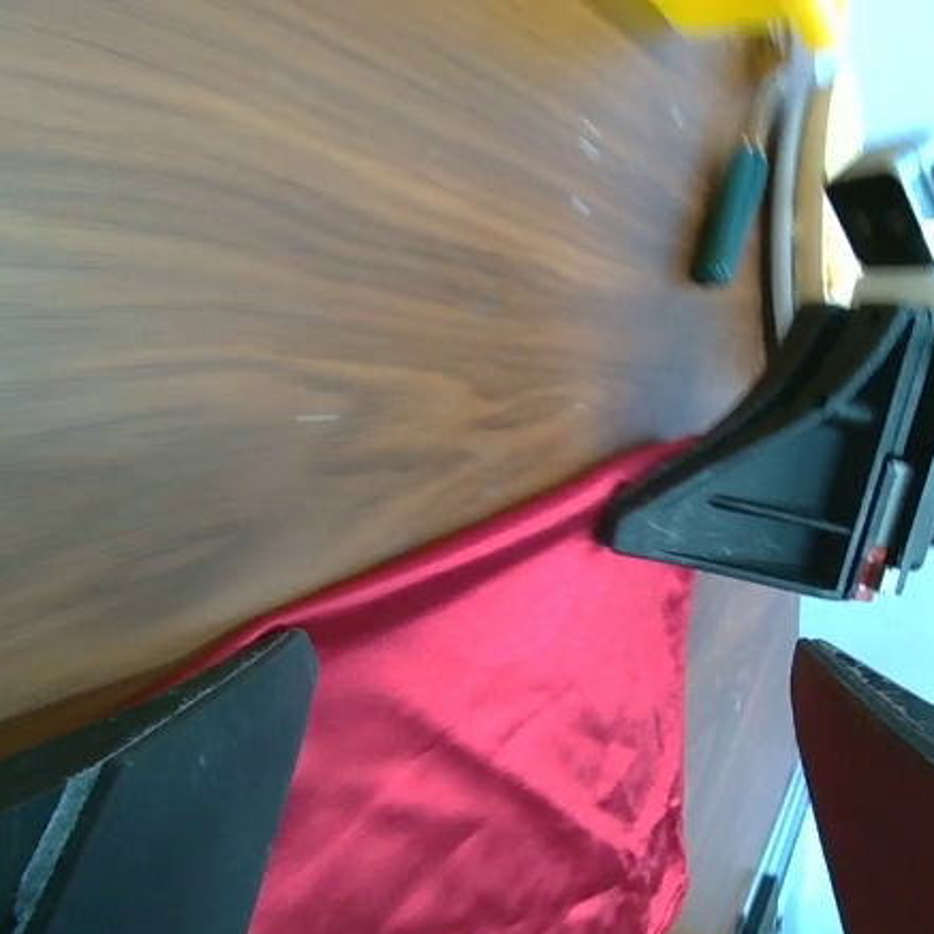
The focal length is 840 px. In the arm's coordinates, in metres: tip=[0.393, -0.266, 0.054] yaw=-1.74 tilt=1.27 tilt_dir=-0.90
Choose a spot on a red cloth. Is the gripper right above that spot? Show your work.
Red cloth: at (477, 864)
Where the gripper would land: (346, 635)
Offset right in the image ~ 0.053 m
Offset up in the image ~ -0.071 m
Image right, in the arm's axes = (cos(yaw), sin(yaw)) = (cos(-1.74), sin(-1.74)) = (-0.168, -0.986)
Image up, in the arm's axes = (-sin(yaw), cos(yaw)) = (0.986, -0.168)
Move = offset right * image right + offset up * image up = 0.053 * (-0.168, -0.986) + (-0.071) * (0.986, -0.168) = (-0.079, -0.040) m
Target = tip + move = (0.393, -0.266) + (-0.079, -0.040) = (0.314, -0.306) m
Length of the move = sqrt((-0.079)**2 + (-0.040)**2) = 0.089 m
Lined up (within 0.02 m)? 0.089 >= 0.02, so no
